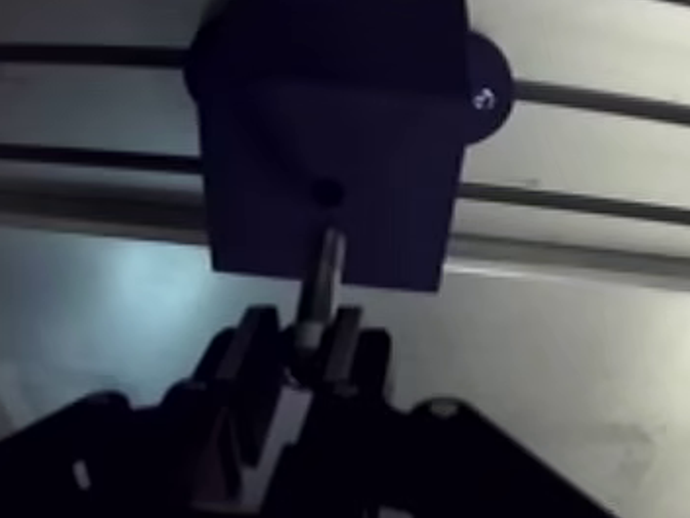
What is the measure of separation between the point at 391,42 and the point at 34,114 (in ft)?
0.541

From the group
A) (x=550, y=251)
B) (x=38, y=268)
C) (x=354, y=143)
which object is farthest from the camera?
(x=38, y=268)

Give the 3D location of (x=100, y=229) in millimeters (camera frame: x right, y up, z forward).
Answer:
(-108, 13, 317)

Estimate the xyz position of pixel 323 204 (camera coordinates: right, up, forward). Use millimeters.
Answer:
(-6, 16, 219)

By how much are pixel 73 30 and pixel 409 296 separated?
0.181 meters

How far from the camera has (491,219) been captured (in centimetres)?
30.9

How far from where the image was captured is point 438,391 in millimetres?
376

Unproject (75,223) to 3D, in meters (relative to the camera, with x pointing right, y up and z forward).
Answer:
(-0.120, 0.015, 0.318)

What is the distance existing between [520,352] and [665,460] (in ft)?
0.470

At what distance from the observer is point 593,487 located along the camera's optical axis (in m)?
0.433

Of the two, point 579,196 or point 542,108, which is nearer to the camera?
point 542,108

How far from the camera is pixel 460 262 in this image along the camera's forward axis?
31.4cm

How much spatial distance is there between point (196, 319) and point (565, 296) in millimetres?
171

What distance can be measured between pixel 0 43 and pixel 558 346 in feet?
0.927

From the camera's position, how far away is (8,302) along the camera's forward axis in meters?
0.356

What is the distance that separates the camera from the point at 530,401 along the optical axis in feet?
1.234

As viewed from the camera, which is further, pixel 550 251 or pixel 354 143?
pixel 550 251

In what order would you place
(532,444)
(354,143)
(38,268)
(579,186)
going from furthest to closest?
1. (532,444)
2. (38,268)
3. (579,186)
4. (354,143)

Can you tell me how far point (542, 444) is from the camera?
40.3 cm

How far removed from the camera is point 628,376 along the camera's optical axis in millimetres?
355

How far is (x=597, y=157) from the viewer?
28.0cm

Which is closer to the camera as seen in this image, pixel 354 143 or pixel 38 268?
pixel 354 143
